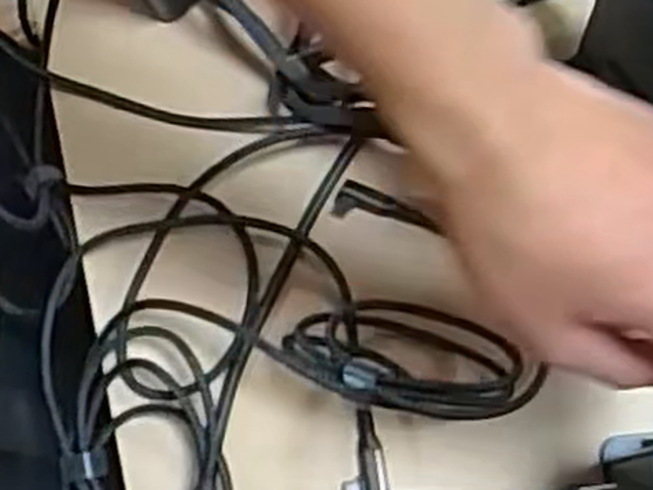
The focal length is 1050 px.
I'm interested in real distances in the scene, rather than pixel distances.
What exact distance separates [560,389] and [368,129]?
15.8 cm

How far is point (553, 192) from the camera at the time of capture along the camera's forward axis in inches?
11.48

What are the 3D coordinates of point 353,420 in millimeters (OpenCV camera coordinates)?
(13, 85, 510)

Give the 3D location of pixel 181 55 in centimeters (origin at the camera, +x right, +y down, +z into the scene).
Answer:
(-7.6, -10.0, 55.9)

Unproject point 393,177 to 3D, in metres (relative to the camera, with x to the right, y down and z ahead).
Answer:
(0.034, -0.034, 0.533)

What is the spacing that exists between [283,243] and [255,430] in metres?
0.093

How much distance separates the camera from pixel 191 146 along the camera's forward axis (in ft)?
1.797

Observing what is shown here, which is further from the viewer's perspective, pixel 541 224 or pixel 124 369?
pixel 124 369

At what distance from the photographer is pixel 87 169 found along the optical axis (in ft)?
1.796

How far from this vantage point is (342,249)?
53.8 centimetres

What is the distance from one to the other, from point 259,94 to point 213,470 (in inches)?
7.55

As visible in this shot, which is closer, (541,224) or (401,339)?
(541,224)

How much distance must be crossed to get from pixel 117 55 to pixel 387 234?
0.558 feet

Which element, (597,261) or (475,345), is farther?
(475,345)

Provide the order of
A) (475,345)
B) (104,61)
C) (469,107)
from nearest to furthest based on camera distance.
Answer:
1. (469,107)
2. (475,345)
3. (104,61)

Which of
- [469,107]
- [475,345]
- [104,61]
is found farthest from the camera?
[104,61]

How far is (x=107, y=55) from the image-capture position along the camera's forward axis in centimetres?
55.8

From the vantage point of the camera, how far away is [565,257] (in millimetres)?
295

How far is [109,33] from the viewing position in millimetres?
561

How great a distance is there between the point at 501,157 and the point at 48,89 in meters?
0.339

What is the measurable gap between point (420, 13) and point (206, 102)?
29.5 cm

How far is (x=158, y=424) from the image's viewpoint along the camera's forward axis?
517 millimetres

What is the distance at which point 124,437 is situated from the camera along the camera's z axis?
0.518 metres
